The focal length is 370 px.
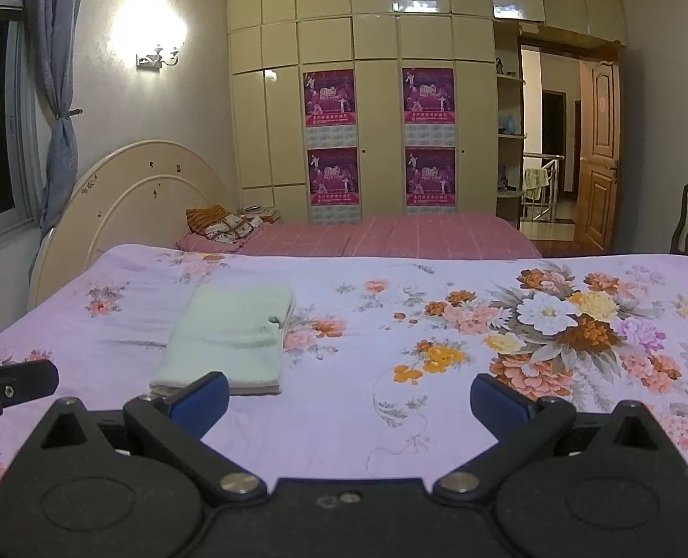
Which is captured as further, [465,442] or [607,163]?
[607,163]

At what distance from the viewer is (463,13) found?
6.872ft

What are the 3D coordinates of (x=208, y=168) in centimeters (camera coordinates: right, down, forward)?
(-86.0, -70.1, 219.1)

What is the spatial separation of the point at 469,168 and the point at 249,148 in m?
1.653

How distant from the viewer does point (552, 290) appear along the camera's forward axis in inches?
25.89

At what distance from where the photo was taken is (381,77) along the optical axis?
2375 millimetres

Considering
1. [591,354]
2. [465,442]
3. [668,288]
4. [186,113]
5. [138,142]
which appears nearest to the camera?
[465,442]

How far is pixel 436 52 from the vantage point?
2256 millimetres

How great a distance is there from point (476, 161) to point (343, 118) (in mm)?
1023

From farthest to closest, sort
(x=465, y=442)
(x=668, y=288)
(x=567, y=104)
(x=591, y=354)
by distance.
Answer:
(x=567, y=104)
(x=668, y=288)
(x=591, y=354)
(x=465, y=442)

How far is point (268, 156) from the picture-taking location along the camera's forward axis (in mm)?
2672

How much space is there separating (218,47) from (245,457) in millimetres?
2725

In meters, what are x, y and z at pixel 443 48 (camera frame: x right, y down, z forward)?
(0.693, -1.650, 2.236)

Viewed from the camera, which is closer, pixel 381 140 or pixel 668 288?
pixel 668 288

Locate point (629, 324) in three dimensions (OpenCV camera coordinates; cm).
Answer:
(50.5, 7.6, 51.8)

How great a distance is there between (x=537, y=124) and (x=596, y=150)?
218.1cm

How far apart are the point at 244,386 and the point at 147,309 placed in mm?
347

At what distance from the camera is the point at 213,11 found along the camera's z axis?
2.028 metres

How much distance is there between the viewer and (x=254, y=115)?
254.8 centimetres

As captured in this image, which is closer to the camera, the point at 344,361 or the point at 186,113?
the point at 344,361

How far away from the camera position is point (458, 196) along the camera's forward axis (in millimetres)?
2687

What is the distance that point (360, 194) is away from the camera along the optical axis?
2.741 meters

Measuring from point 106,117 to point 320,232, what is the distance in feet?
4.452
